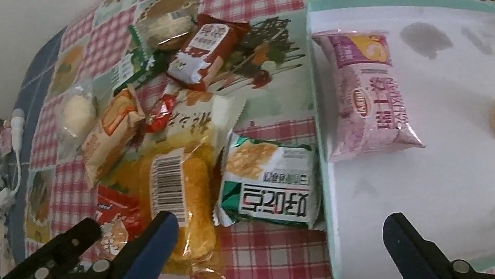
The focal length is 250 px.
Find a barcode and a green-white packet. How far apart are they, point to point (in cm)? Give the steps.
Barcode: pixel (166, 175), depth ≈ 14.6 cm
Green-white packet: pixel (268, 183), depth ≈ 15.4 cm
Difference in the image plane ≈ 6.6 cm
Depth difference = 15.4 − 14.6 = 0.8 cm
Distance = √(difference in the image plane² + depth difference²) = √(6.6² + 0.8²) = 6.6 cm
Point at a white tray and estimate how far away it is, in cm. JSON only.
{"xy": [487, 201], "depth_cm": 13.5}
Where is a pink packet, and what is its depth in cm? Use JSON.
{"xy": [373, 117], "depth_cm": 14.2}
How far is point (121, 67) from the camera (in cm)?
23.2
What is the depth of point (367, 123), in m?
0.142
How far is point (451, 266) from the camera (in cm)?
6.0
